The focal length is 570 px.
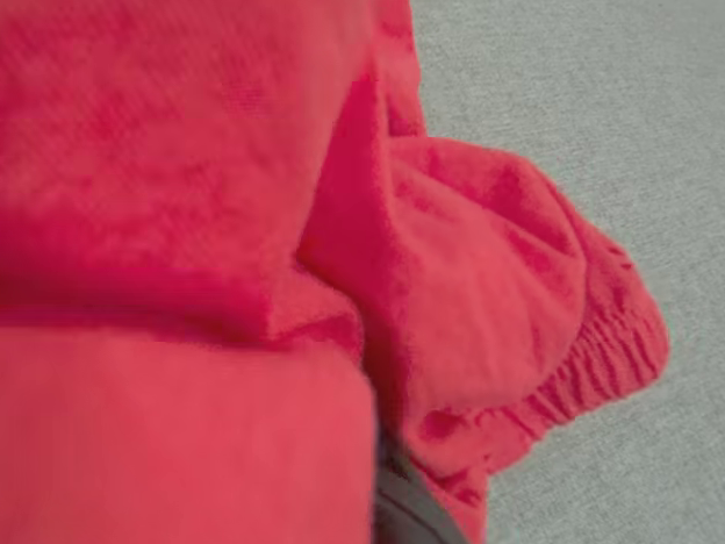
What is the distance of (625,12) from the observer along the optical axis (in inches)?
10.23

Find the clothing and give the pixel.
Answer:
[1, 245]

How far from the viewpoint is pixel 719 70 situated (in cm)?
26.9

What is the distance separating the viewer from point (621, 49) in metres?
0.24

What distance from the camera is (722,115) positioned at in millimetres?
250
